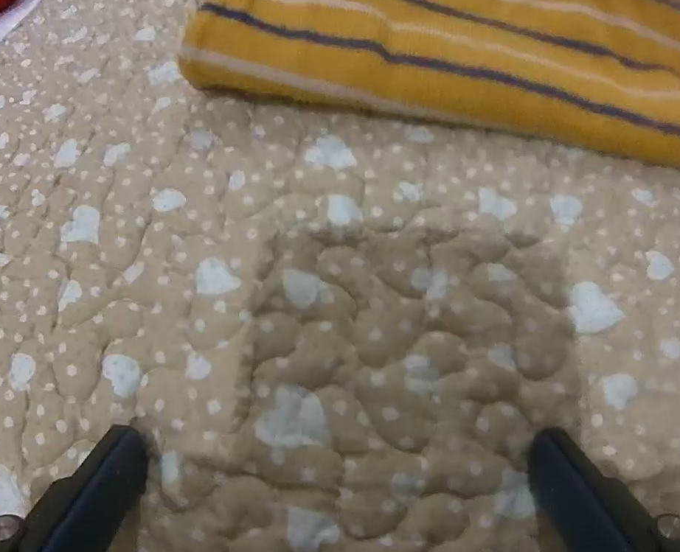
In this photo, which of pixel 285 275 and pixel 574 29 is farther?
pixel 574 29

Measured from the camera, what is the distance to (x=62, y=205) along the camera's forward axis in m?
0.145

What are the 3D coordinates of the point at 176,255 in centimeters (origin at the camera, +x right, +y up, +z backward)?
(-5.0, 0.7, -13.2)

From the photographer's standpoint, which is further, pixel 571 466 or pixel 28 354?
pixel 28 354

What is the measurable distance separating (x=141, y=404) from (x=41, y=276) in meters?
0.062

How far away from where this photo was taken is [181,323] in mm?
119

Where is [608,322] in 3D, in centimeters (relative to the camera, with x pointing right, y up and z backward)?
(8.1, -1.3, -11.9)

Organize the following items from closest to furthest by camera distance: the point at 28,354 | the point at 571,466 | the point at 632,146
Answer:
the point at 571,466, the point at 28,354, the point at 632,146

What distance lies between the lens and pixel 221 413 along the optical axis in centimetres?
10.6

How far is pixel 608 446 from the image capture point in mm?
101

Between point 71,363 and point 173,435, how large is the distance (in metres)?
0.040

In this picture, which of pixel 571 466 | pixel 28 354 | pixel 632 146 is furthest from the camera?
pixel 632 146

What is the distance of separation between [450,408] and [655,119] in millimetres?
139

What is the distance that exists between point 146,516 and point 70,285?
0.075 m

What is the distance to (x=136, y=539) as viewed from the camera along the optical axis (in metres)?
0.090

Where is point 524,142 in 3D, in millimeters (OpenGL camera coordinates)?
(69, 51, -156)

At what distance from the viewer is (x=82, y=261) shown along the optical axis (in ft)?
0.429

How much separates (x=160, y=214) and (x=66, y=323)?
47mm

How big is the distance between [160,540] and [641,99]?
0.219 m

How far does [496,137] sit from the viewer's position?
6.20 inches

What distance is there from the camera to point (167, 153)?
0.157m

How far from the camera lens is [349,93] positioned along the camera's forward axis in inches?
6.08

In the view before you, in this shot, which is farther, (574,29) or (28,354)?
(574,29)
